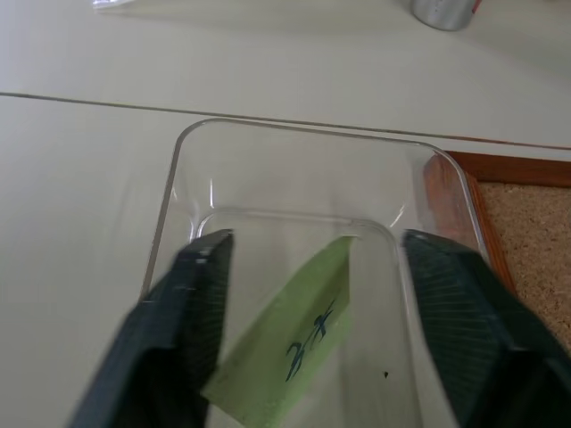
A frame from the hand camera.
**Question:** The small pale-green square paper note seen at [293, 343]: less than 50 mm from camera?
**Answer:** no

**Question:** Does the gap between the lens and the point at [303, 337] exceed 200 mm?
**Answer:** no

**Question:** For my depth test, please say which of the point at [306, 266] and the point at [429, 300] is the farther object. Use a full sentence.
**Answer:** Of the point at [306, 266] and the point at [429, 300], the one farther from the camera is the point at [306, 266].

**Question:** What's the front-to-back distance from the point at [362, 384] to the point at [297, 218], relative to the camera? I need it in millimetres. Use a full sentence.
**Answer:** Seen from the camera, the point at [297, 218] lies further off than the point at [362, 384] by about 36 mm.

